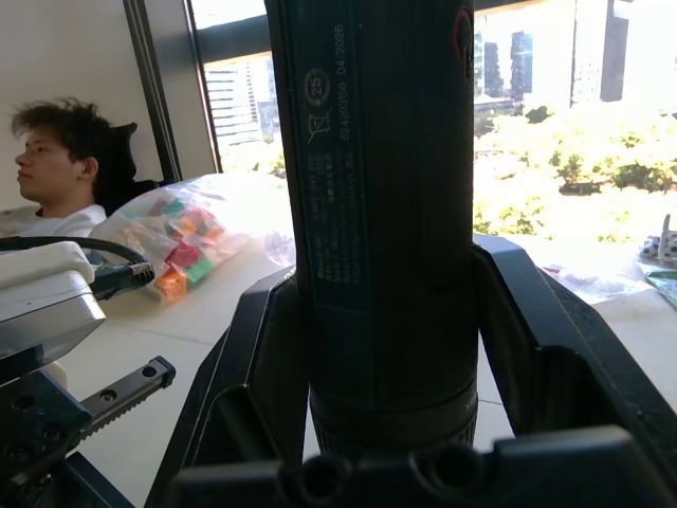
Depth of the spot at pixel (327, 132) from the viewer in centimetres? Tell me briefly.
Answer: Maybe 7.0 cm.
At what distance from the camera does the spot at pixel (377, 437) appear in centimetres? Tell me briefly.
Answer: Around 8.4 cm.
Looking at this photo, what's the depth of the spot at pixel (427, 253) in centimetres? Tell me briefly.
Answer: Depth: 7.3 cm.
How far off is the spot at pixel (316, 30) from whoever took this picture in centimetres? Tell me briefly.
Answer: Maybe 6.6 cm.
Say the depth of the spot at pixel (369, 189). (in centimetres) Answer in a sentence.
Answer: The depth is 7.0 cm.
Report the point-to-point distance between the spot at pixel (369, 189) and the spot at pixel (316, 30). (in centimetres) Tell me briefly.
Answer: About 2.7 cm.
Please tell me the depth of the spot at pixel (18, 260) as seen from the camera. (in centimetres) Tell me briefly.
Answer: Roughly 11.3 cm.
